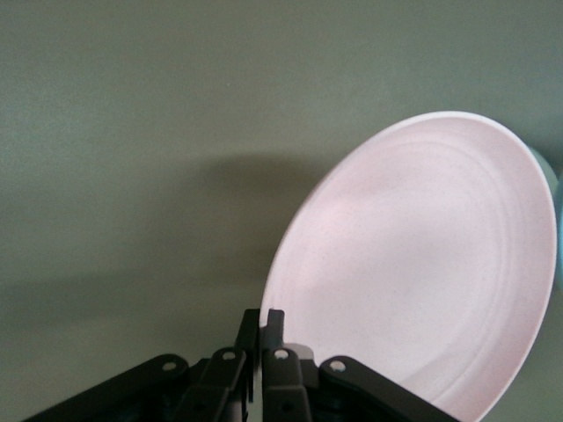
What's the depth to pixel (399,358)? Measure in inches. I'd estimate 8.9 inches.
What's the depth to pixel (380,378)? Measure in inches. I'd estimate 4.1 inches.
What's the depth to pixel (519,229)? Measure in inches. I'd estimate 8.7 inches.
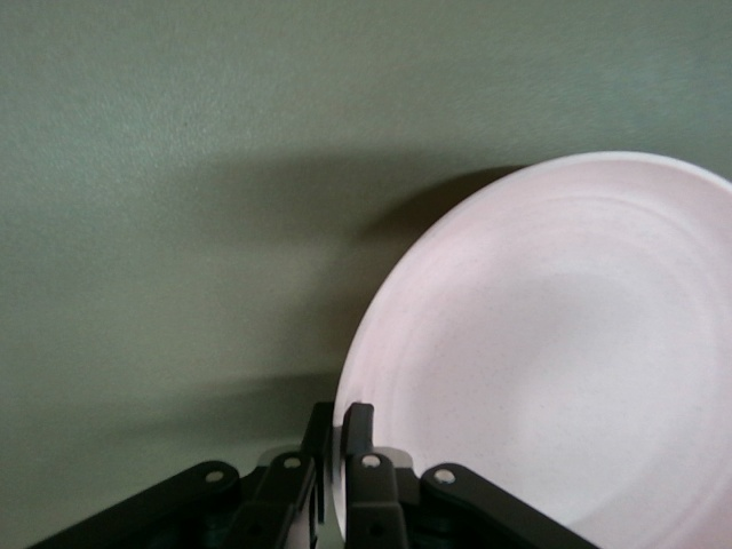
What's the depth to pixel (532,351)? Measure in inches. I'd estimate 6.6 inches.
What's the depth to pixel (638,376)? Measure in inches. I'd estimate 6.9 inches.
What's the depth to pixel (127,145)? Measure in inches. I'd estimate 5.3 inches.
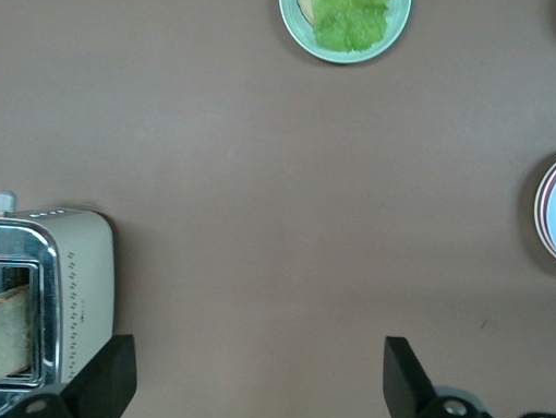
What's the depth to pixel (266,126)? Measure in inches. I'd estimate 25.8 inches.
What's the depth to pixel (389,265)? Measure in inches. I'd estimate 26.4 inches.
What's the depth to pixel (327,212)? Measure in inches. I'd estimate 26.2 inches.
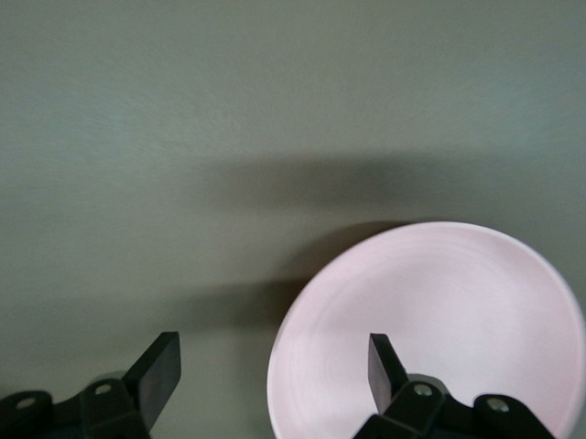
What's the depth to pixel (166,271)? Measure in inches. I'd estimate 8.3 inches.
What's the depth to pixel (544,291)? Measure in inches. I'd estimate 8.8 inches.
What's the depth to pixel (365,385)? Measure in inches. I'd estimate 9.2 inches.
